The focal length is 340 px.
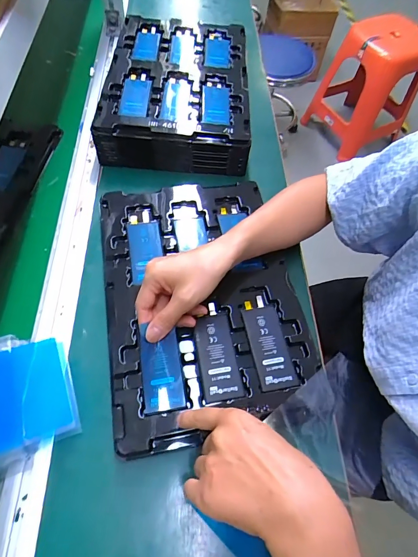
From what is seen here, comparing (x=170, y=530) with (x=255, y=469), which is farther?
(x=170, y=530)

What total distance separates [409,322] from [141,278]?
0.295 meters

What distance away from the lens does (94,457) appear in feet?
1.122

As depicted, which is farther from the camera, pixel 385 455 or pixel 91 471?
pixel 385 455

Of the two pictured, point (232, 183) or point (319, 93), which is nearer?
point (232, 183)

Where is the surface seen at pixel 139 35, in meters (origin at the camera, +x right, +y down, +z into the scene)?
(-0.126, -0.437, 0.606)

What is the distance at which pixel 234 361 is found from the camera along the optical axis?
375 millimetres

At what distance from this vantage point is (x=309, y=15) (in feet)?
4.950

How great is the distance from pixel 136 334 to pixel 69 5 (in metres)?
0.907

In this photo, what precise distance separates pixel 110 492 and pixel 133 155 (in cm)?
43.7

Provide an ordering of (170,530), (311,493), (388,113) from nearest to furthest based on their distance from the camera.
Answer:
(311,493), (170,530), (388,113)

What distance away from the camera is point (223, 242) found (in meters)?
0.360

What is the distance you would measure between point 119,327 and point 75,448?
0.420ft

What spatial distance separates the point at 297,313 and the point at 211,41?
52.7 cm

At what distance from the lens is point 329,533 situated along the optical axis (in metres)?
0.213

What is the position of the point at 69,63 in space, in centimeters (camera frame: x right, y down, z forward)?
(-27.4, -42.5, 66.5)

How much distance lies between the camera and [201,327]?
15.39 inches

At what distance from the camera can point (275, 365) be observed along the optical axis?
1.236ft

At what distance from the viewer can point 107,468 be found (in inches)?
13.35

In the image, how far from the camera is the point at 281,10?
157.2cm

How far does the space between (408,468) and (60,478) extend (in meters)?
0.345

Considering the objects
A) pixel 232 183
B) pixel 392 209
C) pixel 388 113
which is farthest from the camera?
pixel 388 113

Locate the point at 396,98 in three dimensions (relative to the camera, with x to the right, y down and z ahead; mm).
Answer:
(768, -735, 1379)
